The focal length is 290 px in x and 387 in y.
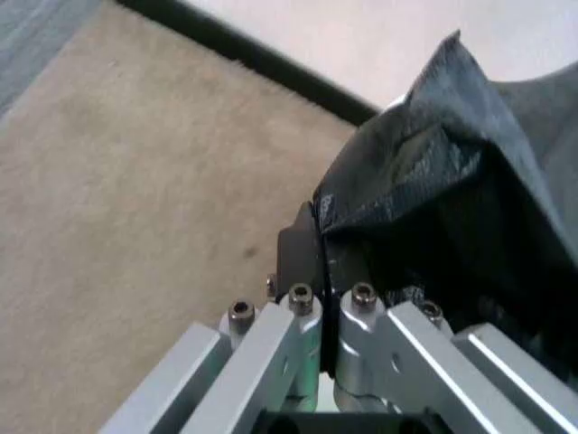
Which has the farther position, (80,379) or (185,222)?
(185,222)

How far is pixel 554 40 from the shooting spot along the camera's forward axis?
1.506 ft

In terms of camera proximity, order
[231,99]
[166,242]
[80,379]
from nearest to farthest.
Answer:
[80,379] → [166,242] → [231,99]

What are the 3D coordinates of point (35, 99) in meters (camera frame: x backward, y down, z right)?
(-0.424, -0.131, -0.365)

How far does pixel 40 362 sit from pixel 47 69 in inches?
13.47

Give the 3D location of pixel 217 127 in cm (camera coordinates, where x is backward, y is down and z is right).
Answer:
(-50.9, -12.0, -11.9)

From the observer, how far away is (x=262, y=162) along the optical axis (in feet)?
1.68

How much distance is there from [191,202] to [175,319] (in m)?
0.14

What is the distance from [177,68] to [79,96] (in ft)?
0.53

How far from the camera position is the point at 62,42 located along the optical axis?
0.48 m

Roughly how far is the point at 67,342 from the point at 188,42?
43.9 centimetres

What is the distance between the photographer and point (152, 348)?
0.34 metres

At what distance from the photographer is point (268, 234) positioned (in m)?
0.46

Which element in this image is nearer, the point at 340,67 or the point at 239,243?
the point at 239,243

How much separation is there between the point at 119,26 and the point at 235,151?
281 millimetres

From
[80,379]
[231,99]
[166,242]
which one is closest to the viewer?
[80,379]

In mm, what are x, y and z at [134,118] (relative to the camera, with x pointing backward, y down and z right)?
(-465, -121, -242)

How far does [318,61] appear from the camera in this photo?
0.56 m

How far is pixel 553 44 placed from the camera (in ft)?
1.52

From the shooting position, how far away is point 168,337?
1.159 ft

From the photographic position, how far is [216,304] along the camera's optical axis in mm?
389

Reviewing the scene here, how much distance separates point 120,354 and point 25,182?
0.702 ft

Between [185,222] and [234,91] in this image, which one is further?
[234,91]
